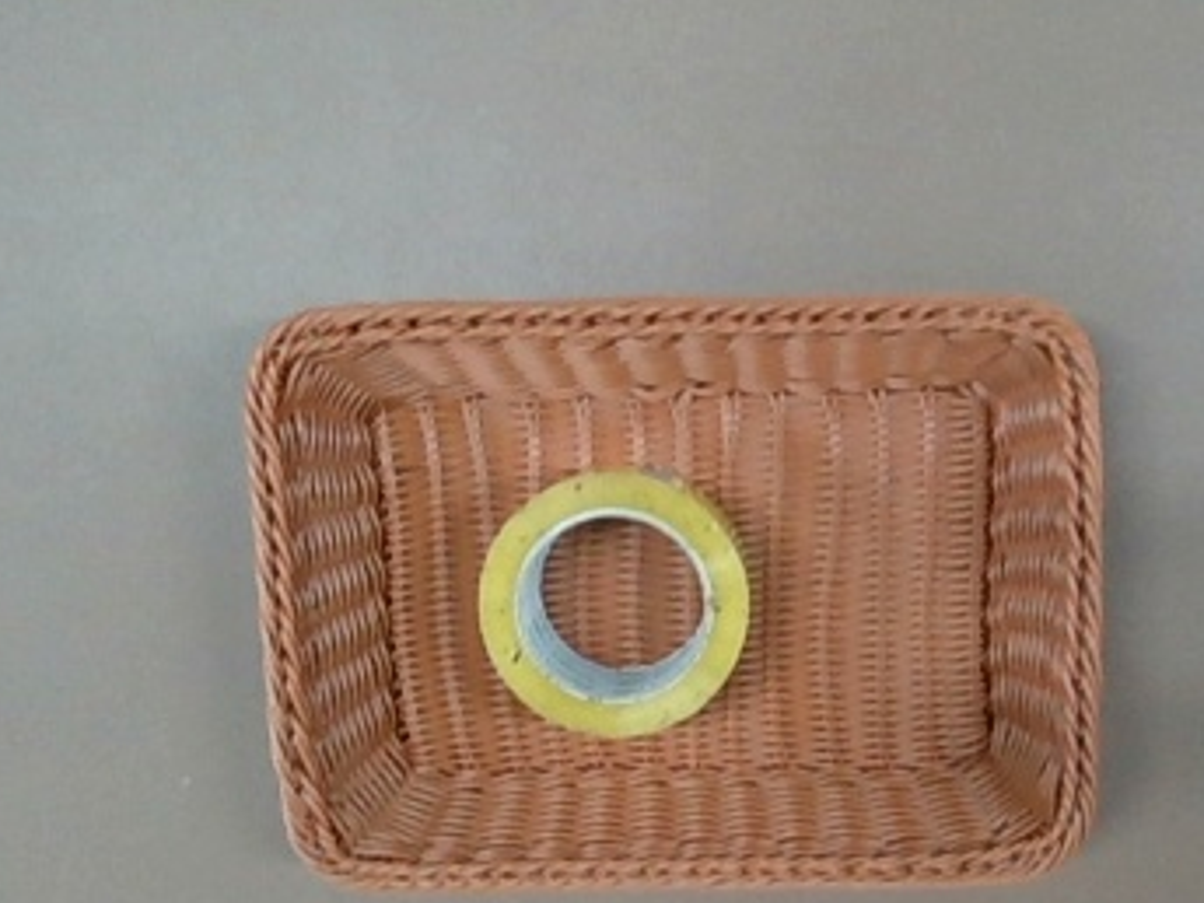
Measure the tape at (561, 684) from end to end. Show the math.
Physical size: about 11.3 cm
Edge pixels: (616, 470), (616, 736)
Size in pixels = 736 - 470 = 266 px
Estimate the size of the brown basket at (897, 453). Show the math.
Physical size: about 34.5 cm
Edge pixels: (262, 598), (1098, 588)
Size in pixels = sqrt((1098 - 262)^2 + (598 - 588)^2) = 836 px
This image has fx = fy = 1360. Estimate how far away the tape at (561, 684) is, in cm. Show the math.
Depth = focal length * physical size / size in pixels = 1360 * 11.3 / 266 = 57.8 cm
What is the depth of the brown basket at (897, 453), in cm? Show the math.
Depth = focal length * physical size / size in pixels = 1360 * 34.5 / 836 = 56.1 cm
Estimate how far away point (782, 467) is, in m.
0.608
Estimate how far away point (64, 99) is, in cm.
58.3
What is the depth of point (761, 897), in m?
0.646
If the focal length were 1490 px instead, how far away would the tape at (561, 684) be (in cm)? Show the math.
Depth = focal length * physical size / size in pixels = 1490 * 11.3 / 266 = 63.3 cm
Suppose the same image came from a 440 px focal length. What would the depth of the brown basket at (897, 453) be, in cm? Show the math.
Depth = focal length * physical size / size in pixels = 440 * 34.5 / 836 = 18.2 cm
